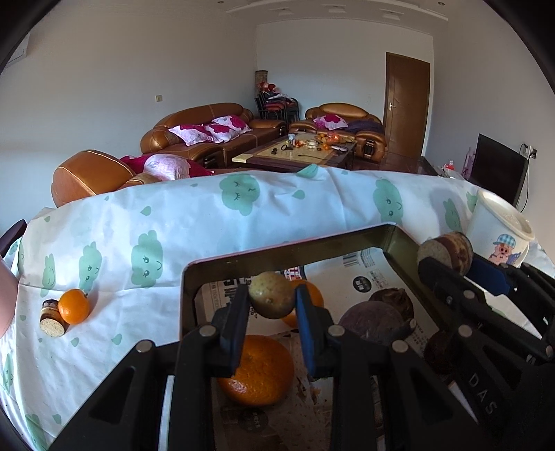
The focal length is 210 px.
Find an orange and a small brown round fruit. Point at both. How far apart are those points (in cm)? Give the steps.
Orange: at (263, 379), depth: about 9.4 cm
Small brown round fruit: at (272, 293), depth: about 10.5 cm
Gap in the image plane: about 4.7 cm
Depth gap = 10.5 - 9.4 = 1.1 cm
Total distance = sqrt(gap in the image plane^2 + depth gap^2) = sqrt(4.7^2 + 1.1^2) = 4.8 cm
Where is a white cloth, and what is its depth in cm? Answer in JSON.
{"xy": [131, 240], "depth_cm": 20.3}
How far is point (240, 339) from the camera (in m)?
0.083
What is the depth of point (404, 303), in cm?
13.7
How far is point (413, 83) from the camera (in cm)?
248.9
